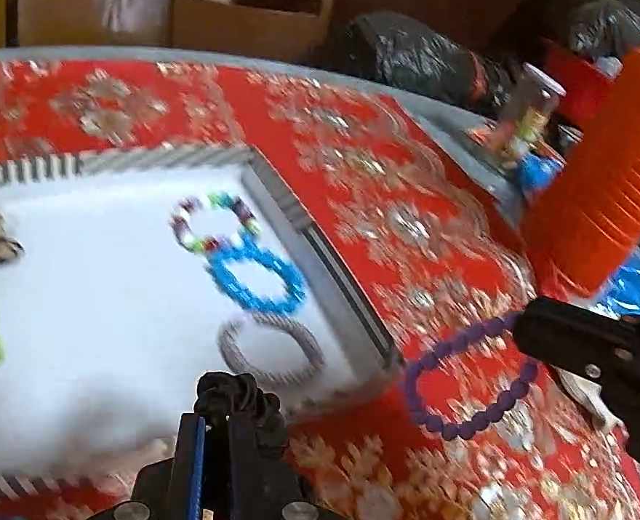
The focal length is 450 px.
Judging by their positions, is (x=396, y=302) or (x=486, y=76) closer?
(x=396, y=302)

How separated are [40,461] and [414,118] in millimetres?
692

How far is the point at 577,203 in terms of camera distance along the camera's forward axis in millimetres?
414

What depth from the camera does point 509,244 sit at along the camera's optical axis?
0.484 meters

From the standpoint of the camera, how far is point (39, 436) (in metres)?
0.177

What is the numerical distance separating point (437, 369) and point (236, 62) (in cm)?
52.0

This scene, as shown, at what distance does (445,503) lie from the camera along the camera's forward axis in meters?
0.240

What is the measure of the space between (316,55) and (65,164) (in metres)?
0.876

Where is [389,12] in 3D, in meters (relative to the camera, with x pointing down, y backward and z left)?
(-0.567, -0.914, -0.187)

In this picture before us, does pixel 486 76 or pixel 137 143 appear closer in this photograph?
pixel 137 143

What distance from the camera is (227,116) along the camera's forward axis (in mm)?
478

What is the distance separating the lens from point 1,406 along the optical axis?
0.584 feet

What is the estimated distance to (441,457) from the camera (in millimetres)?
264

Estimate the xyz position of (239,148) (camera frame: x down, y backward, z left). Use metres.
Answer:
(-0.095, -0.365, 0.064)

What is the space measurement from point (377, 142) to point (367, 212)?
0.176 m

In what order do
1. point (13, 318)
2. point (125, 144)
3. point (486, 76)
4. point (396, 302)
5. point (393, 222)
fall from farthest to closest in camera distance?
point (486, 76)
point (393, 222)
point (125, 144)
point (396, 302)
point (13, 318)

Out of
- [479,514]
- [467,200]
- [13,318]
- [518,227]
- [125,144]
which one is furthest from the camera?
[467,200]

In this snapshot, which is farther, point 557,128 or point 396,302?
point 557,128

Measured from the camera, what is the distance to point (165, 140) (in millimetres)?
405

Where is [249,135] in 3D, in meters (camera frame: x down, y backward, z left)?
(-0.133, -0.461, 0.070)

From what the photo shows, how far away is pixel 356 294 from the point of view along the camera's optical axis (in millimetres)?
290

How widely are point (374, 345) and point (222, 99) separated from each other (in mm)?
369

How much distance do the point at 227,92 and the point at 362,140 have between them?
0.177m
